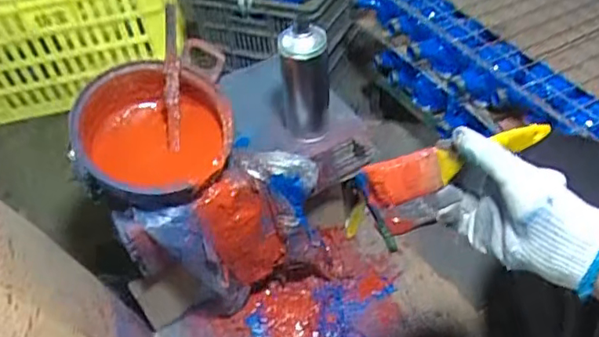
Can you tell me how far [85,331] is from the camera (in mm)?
646

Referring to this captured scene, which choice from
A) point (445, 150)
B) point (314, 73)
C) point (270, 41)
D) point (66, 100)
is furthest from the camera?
point (270, 41)

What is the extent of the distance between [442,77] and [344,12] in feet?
1.499

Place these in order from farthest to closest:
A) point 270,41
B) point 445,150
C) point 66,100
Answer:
point 270,41 → point 66,100 → point 445,150

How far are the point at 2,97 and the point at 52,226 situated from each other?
21.50 inches

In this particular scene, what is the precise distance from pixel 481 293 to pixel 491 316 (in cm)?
3.7

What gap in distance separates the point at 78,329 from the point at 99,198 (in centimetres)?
17.8

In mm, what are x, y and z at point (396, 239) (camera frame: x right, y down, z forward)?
(177, 130, 993)

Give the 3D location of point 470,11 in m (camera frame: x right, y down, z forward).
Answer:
(0.313, -0.287, 0.992)

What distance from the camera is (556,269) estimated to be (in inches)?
16.65

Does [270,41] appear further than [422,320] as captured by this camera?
Yes

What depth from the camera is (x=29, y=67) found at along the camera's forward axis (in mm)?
1233

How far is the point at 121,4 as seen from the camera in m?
1.219

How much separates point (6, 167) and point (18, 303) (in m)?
1.062

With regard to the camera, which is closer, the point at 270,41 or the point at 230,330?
the point at 230,330

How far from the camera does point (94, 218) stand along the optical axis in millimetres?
873

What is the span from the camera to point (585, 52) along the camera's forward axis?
0.858m

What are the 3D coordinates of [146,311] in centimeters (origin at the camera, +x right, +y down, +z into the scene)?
(-24.1, 22.5, 85.3)

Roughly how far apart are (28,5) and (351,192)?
0.734m

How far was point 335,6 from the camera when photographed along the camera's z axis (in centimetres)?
133.8

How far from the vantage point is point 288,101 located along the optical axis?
2.592 feet

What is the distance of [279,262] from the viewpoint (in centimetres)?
84.4

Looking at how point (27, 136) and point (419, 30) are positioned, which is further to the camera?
point (27, 136)
